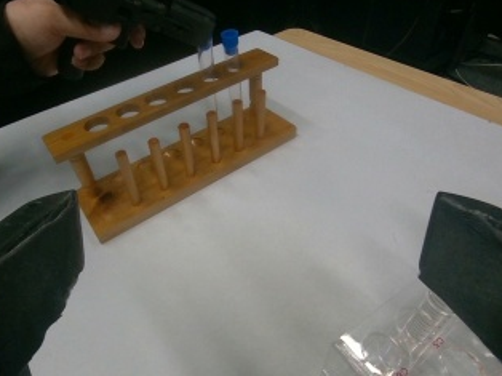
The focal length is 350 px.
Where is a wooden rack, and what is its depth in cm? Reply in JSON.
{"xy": [125, 196], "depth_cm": 33.2}
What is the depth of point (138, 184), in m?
0.342
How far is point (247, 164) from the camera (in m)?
0.369
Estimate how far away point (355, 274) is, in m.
0.269
